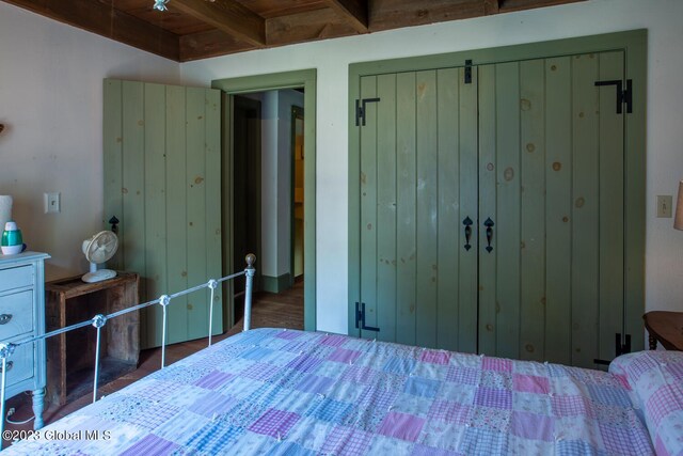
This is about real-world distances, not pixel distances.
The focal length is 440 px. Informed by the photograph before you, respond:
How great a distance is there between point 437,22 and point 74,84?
2294mm

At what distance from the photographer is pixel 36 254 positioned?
2.19 m

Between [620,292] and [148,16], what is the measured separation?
344cm

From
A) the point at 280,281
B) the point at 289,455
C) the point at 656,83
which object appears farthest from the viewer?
the point at 280,281

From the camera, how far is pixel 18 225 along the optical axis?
248 cm

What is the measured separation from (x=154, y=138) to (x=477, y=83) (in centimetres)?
220

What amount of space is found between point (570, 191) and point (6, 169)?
312 cm

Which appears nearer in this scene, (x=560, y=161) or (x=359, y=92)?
(x=560, y=161)

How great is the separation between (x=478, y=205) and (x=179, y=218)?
209cm

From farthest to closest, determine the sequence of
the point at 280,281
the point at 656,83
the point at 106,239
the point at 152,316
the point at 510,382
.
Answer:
the point at 280,281, the point at 152,316, the point at 106,239, the point at 656,83, the point at 510,382

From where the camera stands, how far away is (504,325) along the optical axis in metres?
2.58

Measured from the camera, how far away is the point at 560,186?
2.44m

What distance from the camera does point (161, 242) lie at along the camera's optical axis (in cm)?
315

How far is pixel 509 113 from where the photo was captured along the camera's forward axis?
2520mm

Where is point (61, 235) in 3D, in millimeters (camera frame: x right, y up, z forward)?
(-1745, -47, 2711)

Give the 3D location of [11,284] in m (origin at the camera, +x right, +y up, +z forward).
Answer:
(-1.57, -0.27, 2.06)

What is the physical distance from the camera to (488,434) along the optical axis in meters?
1.05

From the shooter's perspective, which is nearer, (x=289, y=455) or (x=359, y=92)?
(x=289, y=455)

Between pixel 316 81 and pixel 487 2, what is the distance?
117cm

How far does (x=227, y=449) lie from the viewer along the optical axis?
0.99 meters

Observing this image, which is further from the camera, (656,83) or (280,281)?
(280,281)

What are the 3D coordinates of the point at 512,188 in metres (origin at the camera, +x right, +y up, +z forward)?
(1.00, 0.23, 2.53)

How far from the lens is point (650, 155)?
2.26 m
